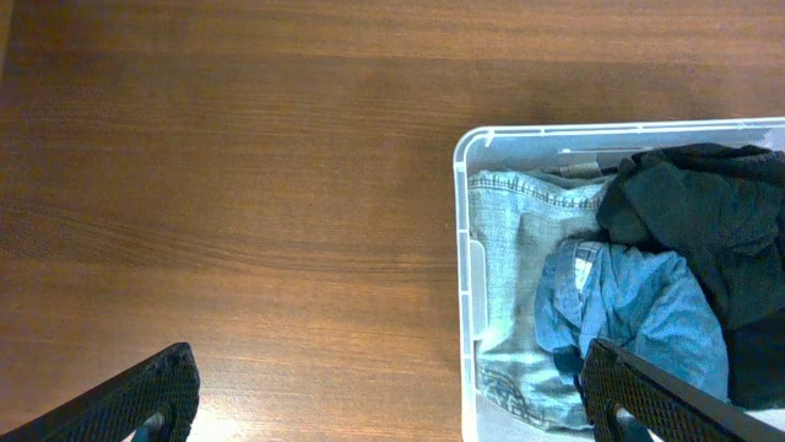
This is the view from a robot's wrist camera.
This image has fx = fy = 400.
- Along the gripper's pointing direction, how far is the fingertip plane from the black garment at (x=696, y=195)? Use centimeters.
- 21.7 cm
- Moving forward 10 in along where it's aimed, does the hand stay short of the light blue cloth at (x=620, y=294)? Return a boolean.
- false
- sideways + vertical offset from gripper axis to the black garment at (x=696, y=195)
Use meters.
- 0.236 m right, then 0.045 m down
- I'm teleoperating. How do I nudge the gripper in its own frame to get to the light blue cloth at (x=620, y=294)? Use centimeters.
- 18.3 cm right, then 12.1 cm down, then 19.2 cm forward
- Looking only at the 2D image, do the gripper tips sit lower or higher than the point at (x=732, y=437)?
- higher
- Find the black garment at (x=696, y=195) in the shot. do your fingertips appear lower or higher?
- lower
